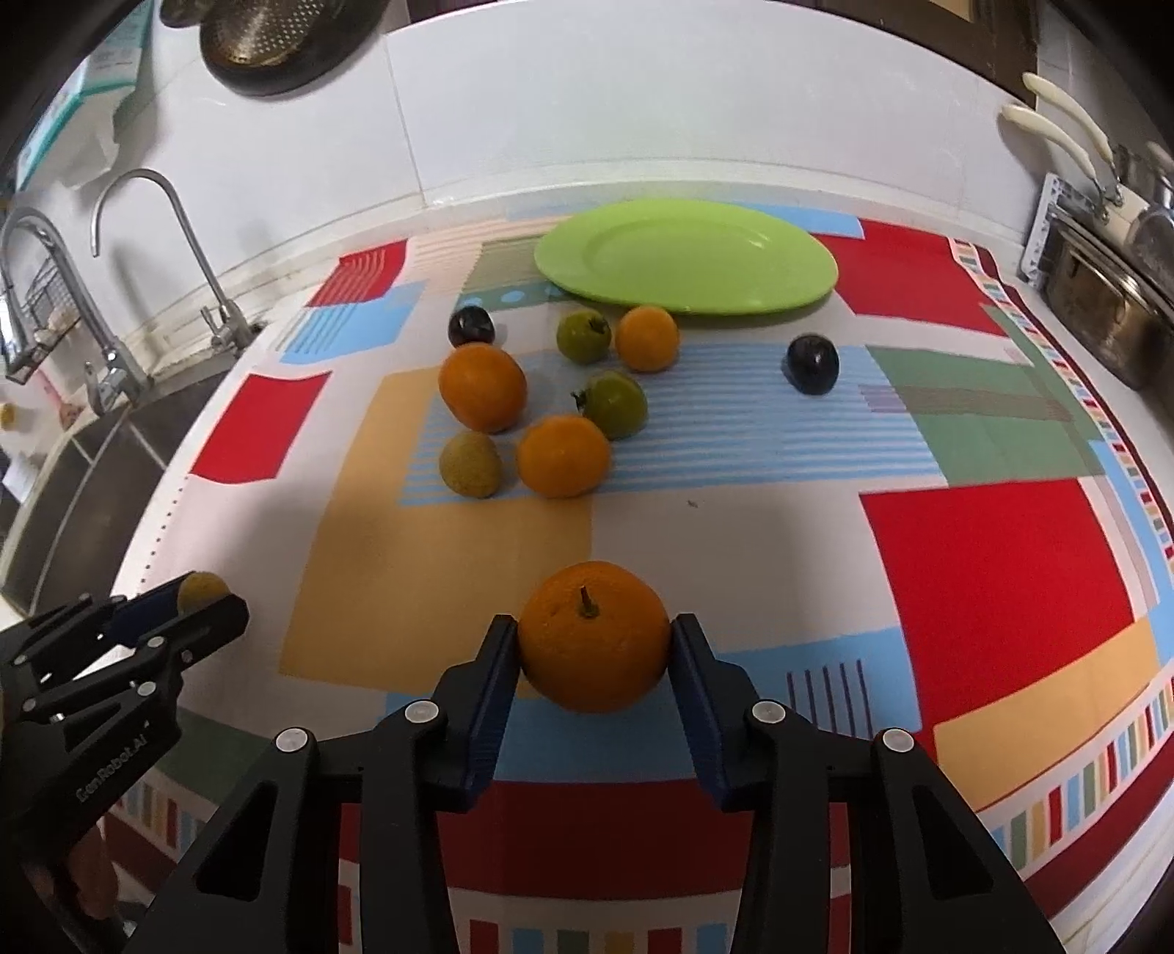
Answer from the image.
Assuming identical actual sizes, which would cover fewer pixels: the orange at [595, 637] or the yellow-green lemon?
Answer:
the yellow-green lemon
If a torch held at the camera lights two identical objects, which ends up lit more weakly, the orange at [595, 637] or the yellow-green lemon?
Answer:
the yellow-green lemon
